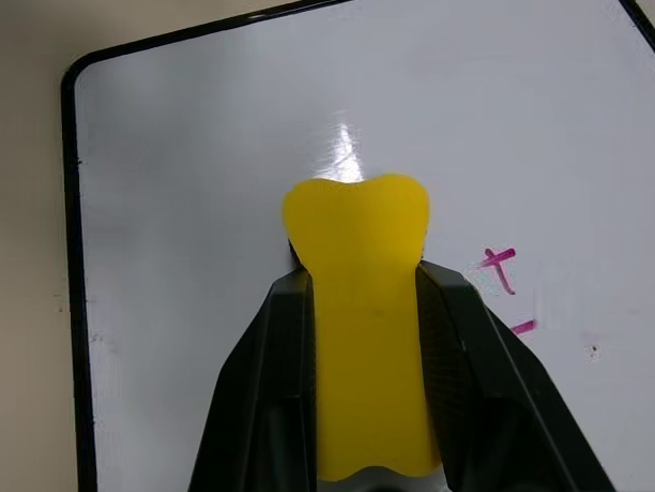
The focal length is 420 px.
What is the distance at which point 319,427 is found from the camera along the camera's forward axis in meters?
0.083

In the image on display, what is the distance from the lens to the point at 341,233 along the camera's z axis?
0.100 meters

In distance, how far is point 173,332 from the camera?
107 millimetres

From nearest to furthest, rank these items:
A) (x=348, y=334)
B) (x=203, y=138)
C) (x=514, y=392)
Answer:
1. (x=514, y=392)
2. (x=348, y=334)
3. (x=203, y=138)

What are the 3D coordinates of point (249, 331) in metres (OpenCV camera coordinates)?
(-0.014, 0.015, 0.074)

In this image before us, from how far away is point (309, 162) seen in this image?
5.00 inches

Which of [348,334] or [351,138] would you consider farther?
[351,138]

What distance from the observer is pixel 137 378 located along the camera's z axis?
4.07 inches

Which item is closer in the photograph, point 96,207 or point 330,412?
point 330,412

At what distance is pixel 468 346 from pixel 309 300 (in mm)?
31

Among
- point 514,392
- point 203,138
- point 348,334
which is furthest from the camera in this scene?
point 203,138

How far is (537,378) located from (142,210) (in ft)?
0.345

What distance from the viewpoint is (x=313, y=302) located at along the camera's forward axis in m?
0.088

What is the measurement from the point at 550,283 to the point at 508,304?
0.044 ft

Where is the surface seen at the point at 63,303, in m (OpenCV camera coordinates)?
(-0.069, 0.015, 0.108)

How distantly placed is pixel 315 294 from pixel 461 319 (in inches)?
1.34

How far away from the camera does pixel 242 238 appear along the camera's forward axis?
117 millimetres

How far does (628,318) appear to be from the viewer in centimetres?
11.2

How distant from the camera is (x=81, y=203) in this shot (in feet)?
0.391

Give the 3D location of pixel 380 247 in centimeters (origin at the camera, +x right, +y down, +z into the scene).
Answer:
(1.2, 0.0, 9.9)

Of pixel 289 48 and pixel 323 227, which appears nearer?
pixel 323 227

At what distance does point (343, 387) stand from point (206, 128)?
89 mm

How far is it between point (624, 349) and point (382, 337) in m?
0.069
